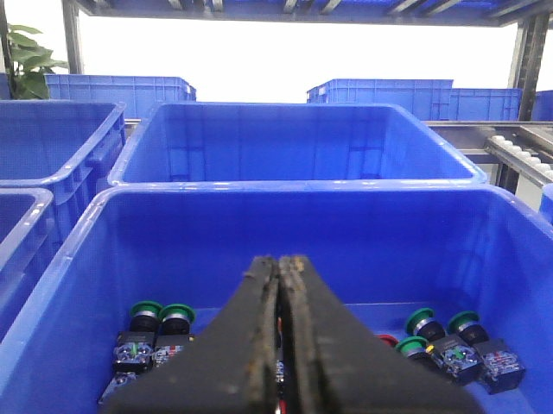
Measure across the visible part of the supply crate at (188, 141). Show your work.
Physical span ≈ 42.3 cm
Opposite edges: (128, 143), (446, 142)
Apparent span = √((446 − 128)² + (143 − 142)²) = 318 px
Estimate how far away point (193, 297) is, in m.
0.484
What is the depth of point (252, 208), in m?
0.442
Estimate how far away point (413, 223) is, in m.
0.471
